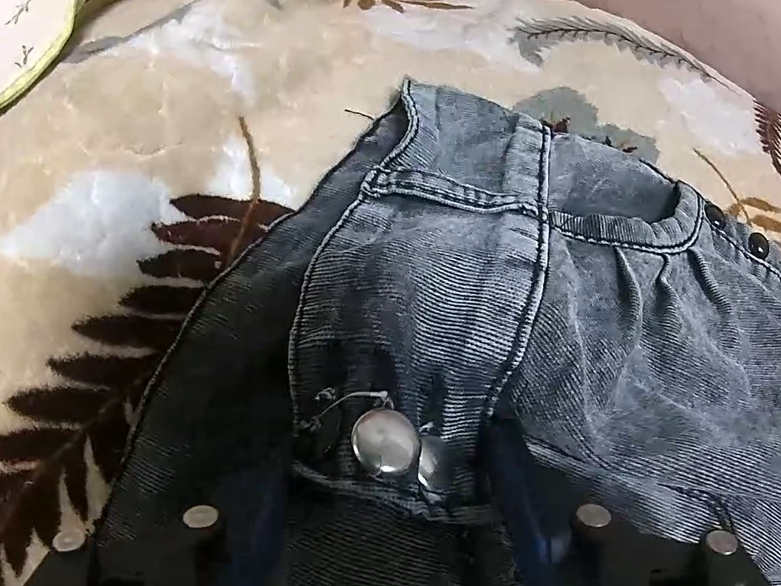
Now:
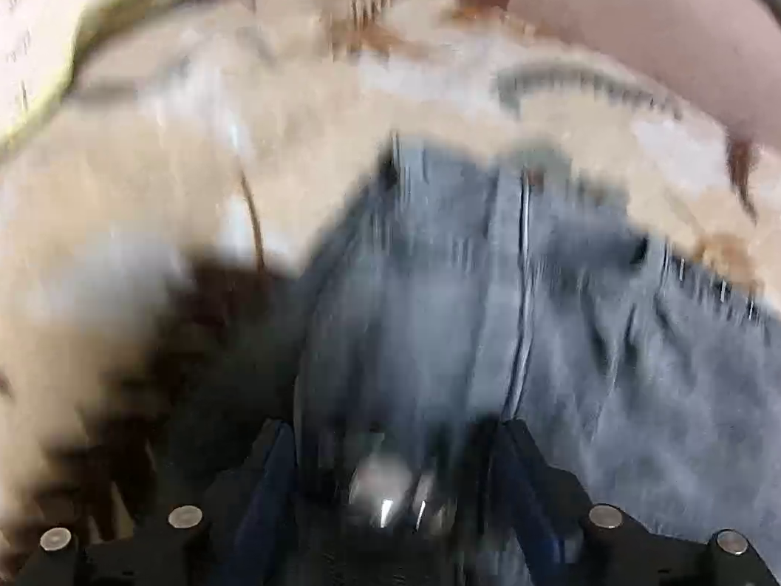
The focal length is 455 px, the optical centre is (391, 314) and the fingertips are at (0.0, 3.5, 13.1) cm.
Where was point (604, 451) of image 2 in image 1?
[622, 413]
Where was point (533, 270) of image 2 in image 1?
[552, 215]
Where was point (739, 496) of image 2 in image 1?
[778, 467]
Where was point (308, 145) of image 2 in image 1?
[314, 91]
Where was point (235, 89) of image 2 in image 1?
[238, 38]
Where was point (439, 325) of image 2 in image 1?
[447, 271]
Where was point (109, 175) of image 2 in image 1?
[102, 121]
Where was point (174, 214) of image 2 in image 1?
[166, 156]
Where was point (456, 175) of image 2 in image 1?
[472, 117]
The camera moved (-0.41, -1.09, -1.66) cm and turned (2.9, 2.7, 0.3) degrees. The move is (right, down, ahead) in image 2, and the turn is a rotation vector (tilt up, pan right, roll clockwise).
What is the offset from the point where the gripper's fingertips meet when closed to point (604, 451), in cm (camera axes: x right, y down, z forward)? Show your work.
In image 1: (622, 413)
Lens distortion: too large to triangulate
Depth ≈ 15.5 cm
Right of the camera ≈ 8.2 cm
Down from the camera ≈ 5.3 cm
From the fingertips = (right, down, depth) - fingertips = (8.2, 5.3, 15.5) - (0.0, 3.5, 13.1) = (8.2, 1.8, 2.4) cm
Between the fingers? no
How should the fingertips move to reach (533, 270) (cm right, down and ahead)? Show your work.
In image 1: (552, 215)
Lens distortion: too large to triangulate
Depth ≈ 18.1 cm
Right of the camera ≈ 5.9 cm
Down from the camera ≈ -1.8 cm
From the fingertips = (right, down, depth) - fingertips = (5.9, -1.8, 18.1) - (0.0, 3.5, 13.1) = (5.9, -5.3, 5.0) cm
Between the fingers? no
